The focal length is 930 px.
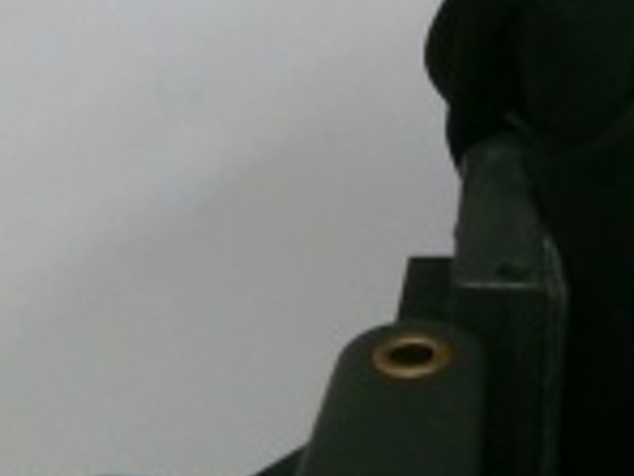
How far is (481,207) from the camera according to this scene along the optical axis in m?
0.092

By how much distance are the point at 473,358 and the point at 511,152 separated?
0.043 metres

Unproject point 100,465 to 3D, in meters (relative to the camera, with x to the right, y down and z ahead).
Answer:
(-0.051, 0.056, 0.252)

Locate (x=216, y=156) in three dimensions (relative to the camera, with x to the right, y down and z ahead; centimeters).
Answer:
(-2.9, -2.5, 29.0)

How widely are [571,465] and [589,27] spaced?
0.159 ft

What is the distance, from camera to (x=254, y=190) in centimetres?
28.3

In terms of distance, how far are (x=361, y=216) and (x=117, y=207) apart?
7.1 cm

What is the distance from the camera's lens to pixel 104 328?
270mm

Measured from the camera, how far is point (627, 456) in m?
0.087

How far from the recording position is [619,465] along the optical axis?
8.7 cm

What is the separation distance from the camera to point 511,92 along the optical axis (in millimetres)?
115

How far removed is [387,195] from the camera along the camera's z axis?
0.901ft

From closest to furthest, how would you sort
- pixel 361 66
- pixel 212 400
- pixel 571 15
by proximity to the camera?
pixel 571 15 → pixel 212 400 → pixel 361 66

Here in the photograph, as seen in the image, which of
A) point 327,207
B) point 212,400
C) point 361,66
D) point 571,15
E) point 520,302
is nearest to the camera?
point 520,302

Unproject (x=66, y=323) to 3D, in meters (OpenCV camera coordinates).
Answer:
(-0.065, 0.022, 0.273)

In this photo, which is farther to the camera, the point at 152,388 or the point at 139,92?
the point at 139,92

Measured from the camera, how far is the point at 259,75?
11.91 inches

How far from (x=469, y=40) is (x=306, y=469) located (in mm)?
69

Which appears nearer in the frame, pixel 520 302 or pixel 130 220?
pixel 520 302

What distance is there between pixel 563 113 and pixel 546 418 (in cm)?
3.5

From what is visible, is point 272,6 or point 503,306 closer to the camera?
point 503,306

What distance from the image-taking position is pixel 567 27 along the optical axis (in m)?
0.102

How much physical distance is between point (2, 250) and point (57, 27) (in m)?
0.081
